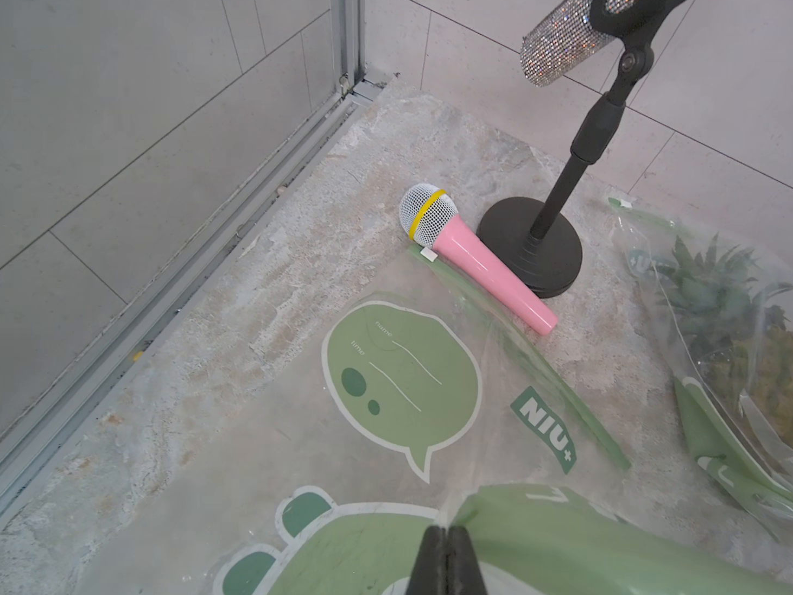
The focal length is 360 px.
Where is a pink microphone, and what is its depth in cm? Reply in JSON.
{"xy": [430, 219], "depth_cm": 31.8}
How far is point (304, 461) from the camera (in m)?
0.250
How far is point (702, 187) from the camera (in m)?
0.446
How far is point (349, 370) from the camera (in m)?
0.283
